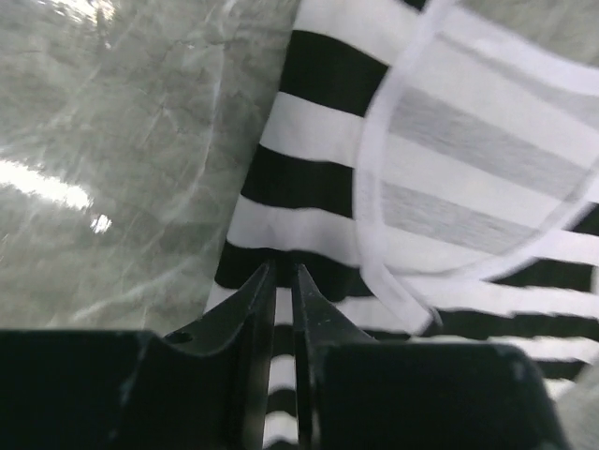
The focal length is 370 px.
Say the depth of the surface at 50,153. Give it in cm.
roughly 11.6 cm
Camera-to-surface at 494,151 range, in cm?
roughly 17.2 cm
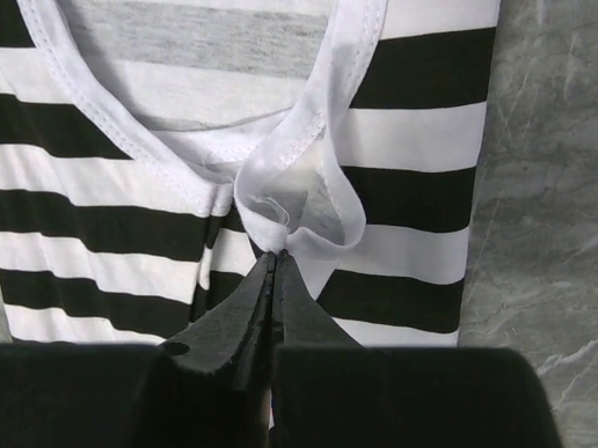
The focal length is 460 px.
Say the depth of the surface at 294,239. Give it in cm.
roughly 15.7 cm
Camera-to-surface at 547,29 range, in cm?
roughly 12.5 cm
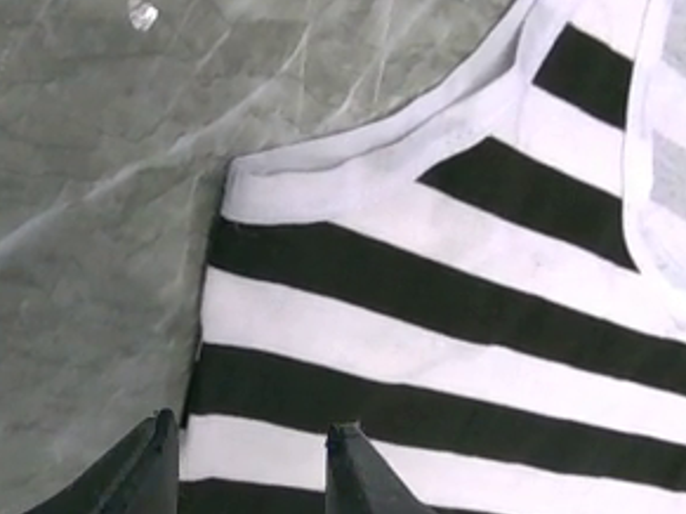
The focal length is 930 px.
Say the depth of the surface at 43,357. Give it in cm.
roughly 21.5 cm
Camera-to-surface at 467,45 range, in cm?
roughly 25.7 cm
